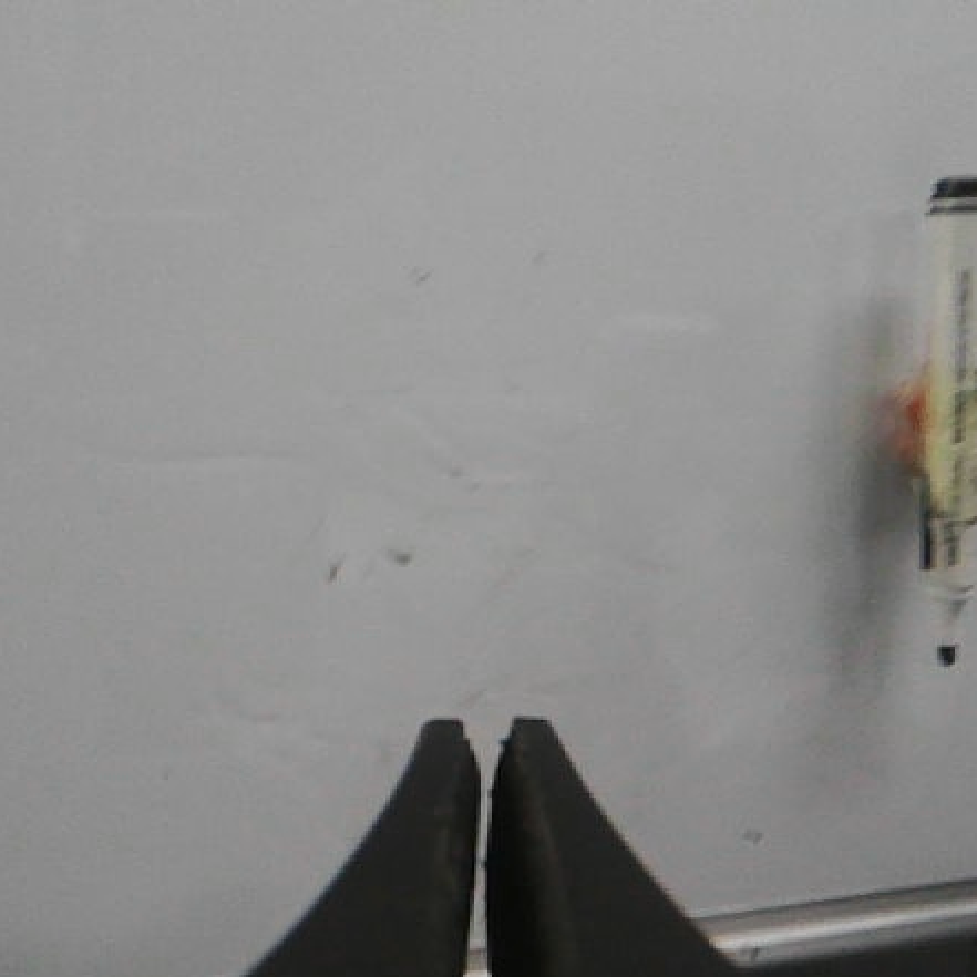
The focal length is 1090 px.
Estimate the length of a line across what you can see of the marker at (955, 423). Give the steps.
True span ~ 14.2 cm
Edges: (955, 178), (955, 659)
Span in pixels = 659 - 178 = 481 px
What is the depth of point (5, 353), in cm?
24.9
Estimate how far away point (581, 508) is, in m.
0.292
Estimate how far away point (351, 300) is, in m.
0.266
